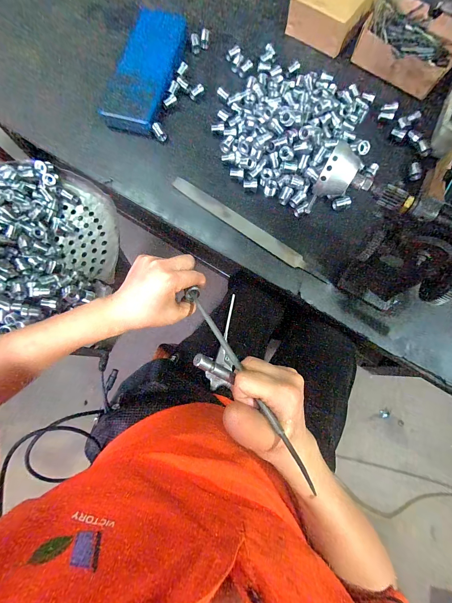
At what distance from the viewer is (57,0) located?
55.3cm

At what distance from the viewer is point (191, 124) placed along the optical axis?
47.8cm

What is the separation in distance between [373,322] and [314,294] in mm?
98

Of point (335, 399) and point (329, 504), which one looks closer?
point (329, 504)

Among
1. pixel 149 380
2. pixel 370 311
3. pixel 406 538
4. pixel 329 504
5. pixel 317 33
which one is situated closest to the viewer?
pixel 329 504

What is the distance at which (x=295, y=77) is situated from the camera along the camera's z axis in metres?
0.502

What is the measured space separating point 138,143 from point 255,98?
0.731ft

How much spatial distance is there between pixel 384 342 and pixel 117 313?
385 mm

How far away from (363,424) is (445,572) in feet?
1.679

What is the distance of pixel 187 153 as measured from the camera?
46.9 cm

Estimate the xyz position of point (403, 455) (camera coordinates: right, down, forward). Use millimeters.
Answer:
(592, 513, 899)

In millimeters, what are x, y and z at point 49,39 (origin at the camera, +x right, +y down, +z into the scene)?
(-344, -510, 526)

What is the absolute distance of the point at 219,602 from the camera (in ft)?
0.552

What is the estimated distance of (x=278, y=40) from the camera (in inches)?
20.69

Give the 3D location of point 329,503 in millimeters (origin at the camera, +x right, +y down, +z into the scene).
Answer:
(104, 203, 272)

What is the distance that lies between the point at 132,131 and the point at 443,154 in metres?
0.531

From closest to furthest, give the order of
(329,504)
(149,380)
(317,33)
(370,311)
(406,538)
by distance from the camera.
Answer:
1. (329,504)
2. (370,311)
3. (149,380)
4. (317,33)
5. (406,538)

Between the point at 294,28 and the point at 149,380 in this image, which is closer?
the point at 149,380

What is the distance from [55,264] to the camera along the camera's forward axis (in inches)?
19.04

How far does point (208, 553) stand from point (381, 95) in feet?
2.297

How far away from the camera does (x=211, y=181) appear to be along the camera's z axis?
18.04 inches

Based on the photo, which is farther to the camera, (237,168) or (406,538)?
(406,538)

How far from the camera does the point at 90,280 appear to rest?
0.469m
